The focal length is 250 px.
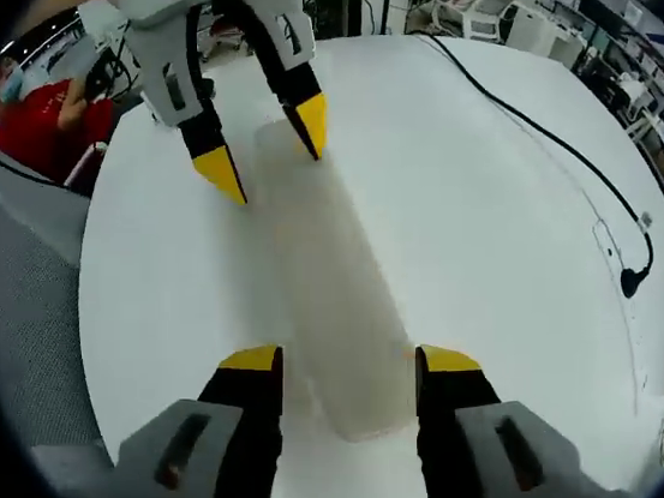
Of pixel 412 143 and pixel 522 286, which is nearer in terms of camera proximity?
pixel 522 286

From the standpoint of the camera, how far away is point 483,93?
0.25 metres

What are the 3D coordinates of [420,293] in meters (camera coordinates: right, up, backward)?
(0.059, -0.030, -0.162)

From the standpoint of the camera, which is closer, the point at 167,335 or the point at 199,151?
the point at 199,151

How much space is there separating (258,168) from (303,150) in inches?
1.67

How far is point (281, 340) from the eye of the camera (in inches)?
6.07

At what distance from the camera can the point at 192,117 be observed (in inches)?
4.18

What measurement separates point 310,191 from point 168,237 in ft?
0.42

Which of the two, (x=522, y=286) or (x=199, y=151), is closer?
(x=199, y=151)

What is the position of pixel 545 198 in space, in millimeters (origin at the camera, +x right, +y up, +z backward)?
(218, 49, -188)

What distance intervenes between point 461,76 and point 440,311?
338mm

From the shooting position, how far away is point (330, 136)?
220 mm

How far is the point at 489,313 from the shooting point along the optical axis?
0.501 feet

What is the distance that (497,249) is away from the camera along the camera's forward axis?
0.561ft

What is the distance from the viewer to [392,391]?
0.453ft

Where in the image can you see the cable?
[546, 136]

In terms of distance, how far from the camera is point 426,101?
0.24 m

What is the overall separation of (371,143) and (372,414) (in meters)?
0.22
